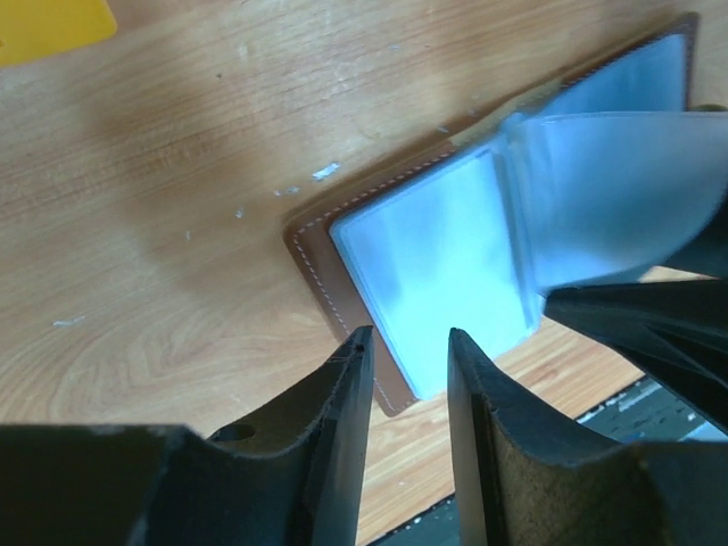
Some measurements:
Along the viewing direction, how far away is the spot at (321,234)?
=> 15.2 cm from the camera.
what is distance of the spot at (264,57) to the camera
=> 12.0 cm from the camera.
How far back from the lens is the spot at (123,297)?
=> It's roughly 13.9 cm from the lens.
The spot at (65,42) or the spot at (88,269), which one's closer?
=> It looks like the spot at (65,42) is nearer.
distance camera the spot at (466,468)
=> Depth: 8.3 cm.
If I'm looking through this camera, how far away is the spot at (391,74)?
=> Approximately 13.4 cm.
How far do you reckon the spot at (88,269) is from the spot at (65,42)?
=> About 6.6 cm, straight-line.
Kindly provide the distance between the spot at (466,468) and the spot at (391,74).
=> About 10.2 cm apart.
